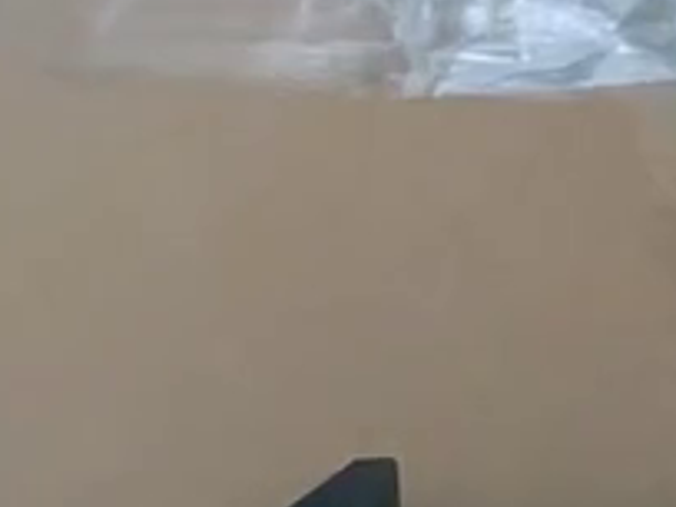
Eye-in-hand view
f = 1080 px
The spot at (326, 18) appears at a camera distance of 17.2 cm.
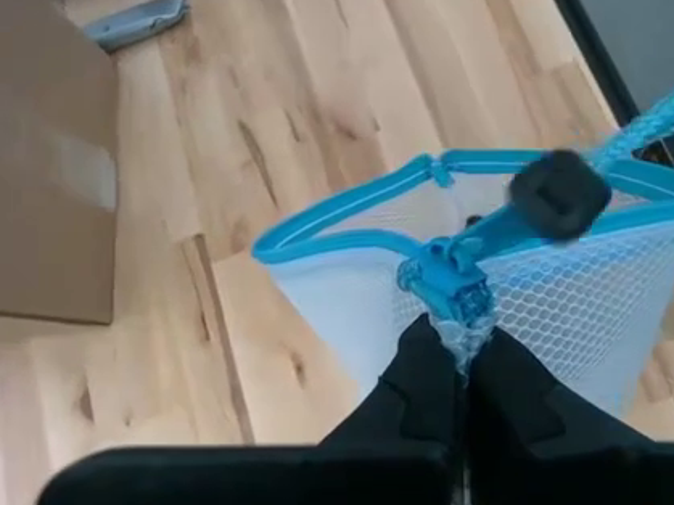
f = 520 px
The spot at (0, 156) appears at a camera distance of 39.2 cm.
